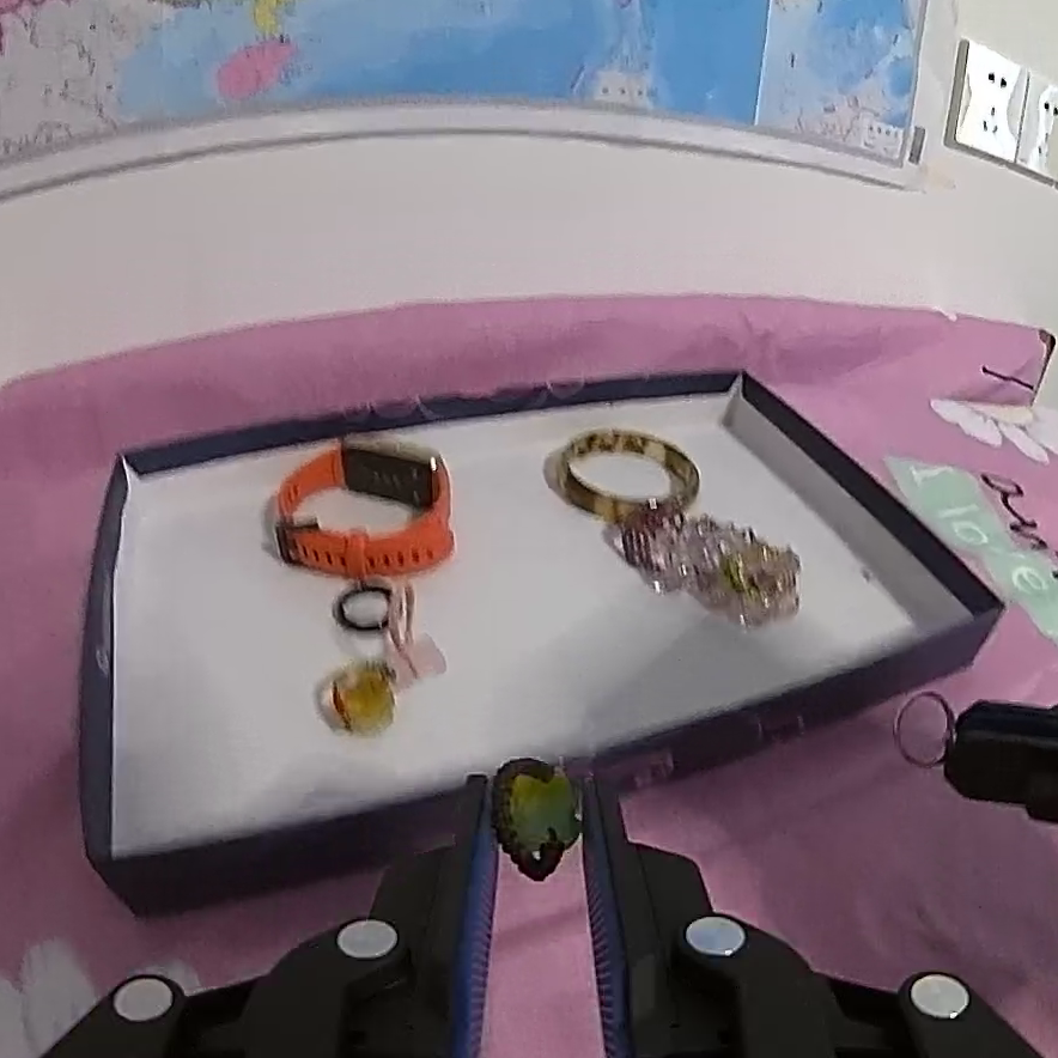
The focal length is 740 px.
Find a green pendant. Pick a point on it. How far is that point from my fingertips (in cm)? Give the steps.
Where the fingertips would meet: pixel (533, 801), depth ≈ 13.1 cm
Green pendant: pixel (539, 807), depth ≈ 12.5 cm
Forward = object depth - fingertip depth = 12.5 - 13.1 = -0.6 cm
Right of the fingertips ≈ 0.1 cm
Down from the fingertips ≈ 0.0 cm
Straight-line distance = √(forward² + right² + down²) = √((-0.6)² + 0.1² + 0.0²) = 0.6 cm
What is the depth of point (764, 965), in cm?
7.4
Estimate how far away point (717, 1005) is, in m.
0.07
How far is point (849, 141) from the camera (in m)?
0.38
